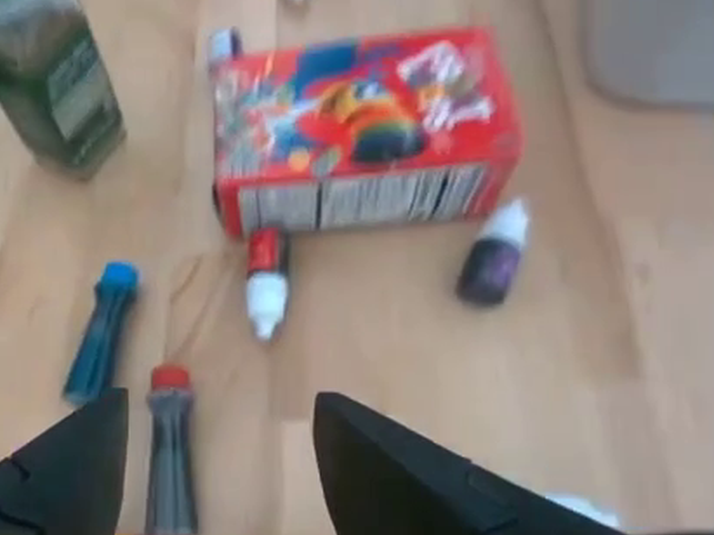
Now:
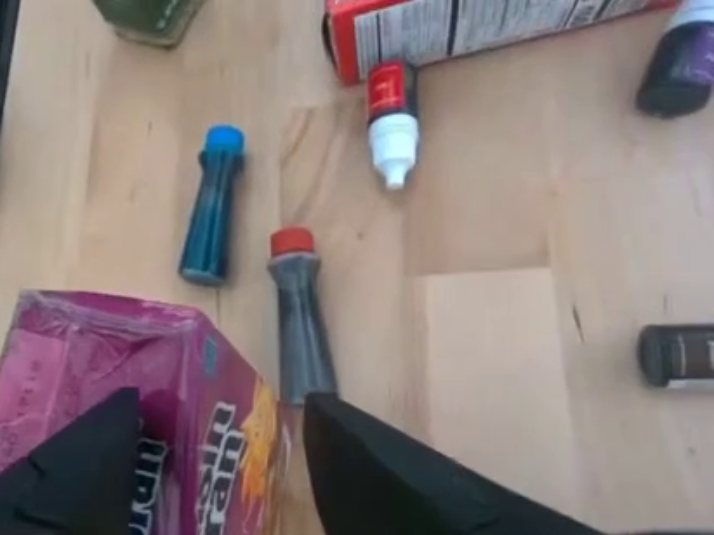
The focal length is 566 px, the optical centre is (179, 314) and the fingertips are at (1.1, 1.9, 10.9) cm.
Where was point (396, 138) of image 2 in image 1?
[268, 295]
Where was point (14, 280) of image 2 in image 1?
out of view
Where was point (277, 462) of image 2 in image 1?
out of view
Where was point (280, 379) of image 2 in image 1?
[146, 510]
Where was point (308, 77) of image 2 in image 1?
[202, 227]
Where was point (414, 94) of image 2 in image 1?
[286, 258]
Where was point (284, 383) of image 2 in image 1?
[149, 513]
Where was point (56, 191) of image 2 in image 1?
out of view
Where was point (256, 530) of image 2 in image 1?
out of view
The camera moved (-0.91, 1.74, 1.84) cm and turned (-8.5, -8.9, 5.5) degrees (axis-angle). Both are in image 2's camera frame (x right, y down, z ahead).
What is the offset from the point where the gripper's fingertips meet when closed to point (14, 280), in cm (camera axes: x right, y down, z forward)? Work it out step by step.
In image 1: out of view, so can't triangulate
Depth: about 27.0 cm
Right of the camera = (x - centre x) * depth / focal length = (14 - 179) * 27.0 / 566 = -7.9 cm
Down from the camera = (y - centre y) * depth / focal length = (280 - 314) * 27.0 / 566 = -1.6 cm
From the fingertips = (right, down, depth) - fingertips = (-7.9, -1.6, 27.0) - (1.1, 1.9, 10.9) = (-9.0, -3.5, 16.1) cm
Is that point where the fingertips would close? no
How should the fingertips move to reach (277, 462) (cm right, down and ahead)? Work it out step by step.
In image 1: out of view, so can't triangulate
Depth: about 18.5 cm
Right of the camera = (x - centre x) * depth / focal length = (277 - 179) * 18.5 / 566 = 3.2 cm
Down from the camera = (y - centre y) * depth / focal length = (462 - 314) * 18.5 / 566 = 4.8 cm
From the fingertips = (right, down, depth) - fingertips = (3.2, 4.8, 18.5) - (1.1, 1.9, 10.9) = (2.1, 2.9, 7.6) cm
Is that point where the fingertips would close? no
